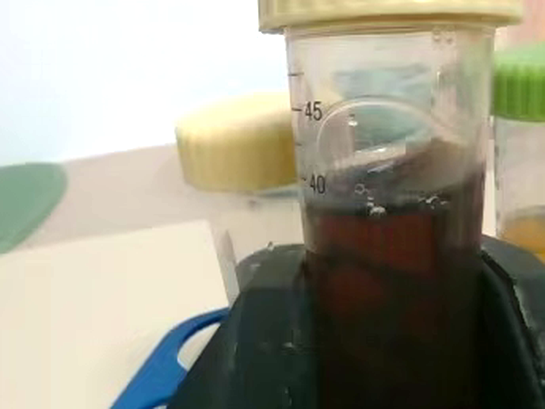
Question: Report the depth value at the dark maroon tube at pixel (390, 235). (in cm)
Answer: around 7.4 centimetres

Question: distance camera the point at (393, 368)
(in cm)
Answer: around 7.7 centimetres

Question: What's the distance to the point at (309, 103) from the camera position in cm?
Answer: around 7.8 centimetres

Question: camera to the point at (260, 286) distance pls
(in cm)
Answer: around 8.1 centimetres

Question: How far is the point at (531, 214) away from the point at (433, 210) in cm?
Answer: around 8.9 centimetres

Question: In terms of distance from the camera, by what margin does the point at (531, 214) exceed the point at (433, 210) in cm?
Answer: around 7.7 centimetres

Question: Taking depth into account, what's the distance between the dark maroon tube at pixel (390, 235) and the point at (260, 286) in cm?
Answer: around 1.8 centimetres

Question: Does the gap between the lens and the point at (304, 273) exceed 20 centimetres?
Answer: no

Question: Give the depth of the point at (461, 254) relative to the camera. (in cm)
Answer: around 7.6 centimetres

